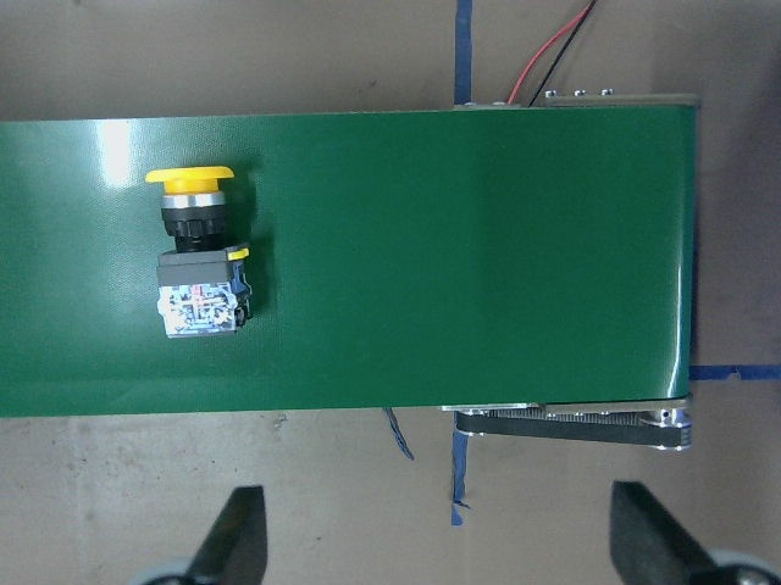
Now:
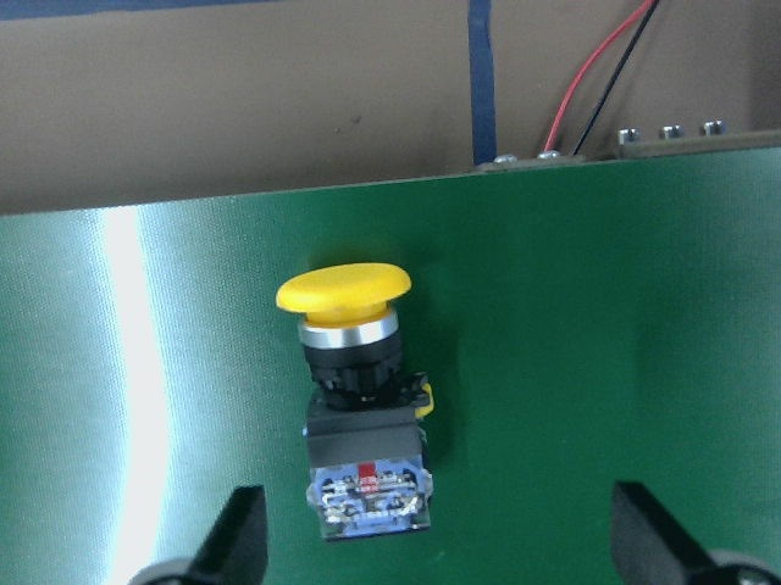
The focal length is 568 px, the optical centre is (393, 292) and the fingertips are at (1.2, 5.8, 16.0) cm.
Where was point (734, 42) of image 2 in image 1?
[642, 46]
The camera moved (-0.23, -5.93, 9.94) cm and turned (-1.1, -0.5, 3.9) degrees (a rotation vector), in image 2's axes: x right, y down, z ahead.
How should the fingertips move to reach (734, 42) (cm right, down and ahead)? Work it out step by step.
Same point in image 1: (642, 46)
Lens distortion: small
Without the rotation = (642, 46) rotated by (1.1, 0.5, -3.9) degrees = (632, 15)
Disparity in x = 632 - 734 = -102 px
Pixels from centre = 632 - 393 = 239 px
Depth = (focal length · move right - pixels from centre · move ahead) / disparity = (568 · (-0.23) - 239 · 9.94) / (-102) = (-130.64 - 2375.66) / (-102) = -2506.3 / (-102) = 24.6 cm
Right of the camera ≈ 14.9 cm
Down from the camera ≈ -11.0 cm
Offset = (right, down, depth) - fingertips = (14.9, -11.0, 24.6) - (1.2, 5.8, 16.0) = (13.7, -16.8, 8.6) cm
Would closing now pinch that exact spot? no
